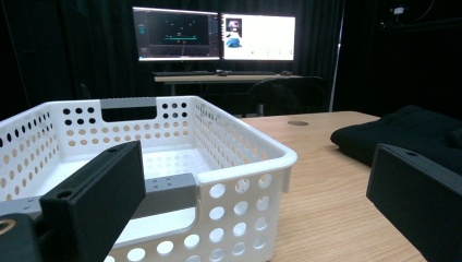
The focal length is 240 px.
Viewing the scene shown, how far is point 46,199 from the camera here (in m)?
0.05

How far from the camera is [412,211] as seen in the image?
6.7 cm

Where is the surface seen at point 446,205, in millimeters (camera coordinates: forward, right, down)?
(58, 53, 18)

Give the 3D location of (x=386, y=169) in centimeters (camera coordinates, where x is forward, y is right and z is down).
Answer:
(7.7, 5.1, 1.3)

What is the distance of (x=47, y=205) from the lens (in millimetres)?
52

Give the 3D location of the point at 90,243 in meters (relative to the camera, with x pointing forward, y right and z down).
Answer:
(0.057, -0.034, 0.027)

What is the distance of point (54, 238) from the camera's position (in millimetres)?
52

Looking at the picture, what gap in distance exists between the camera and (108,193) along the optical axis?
65 mm

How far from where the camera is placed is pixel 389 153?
75mm

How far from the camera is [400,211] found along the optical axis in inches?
2.79

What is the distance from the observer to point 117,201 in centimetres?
6.9

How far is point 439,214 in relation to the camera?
59 millimetres
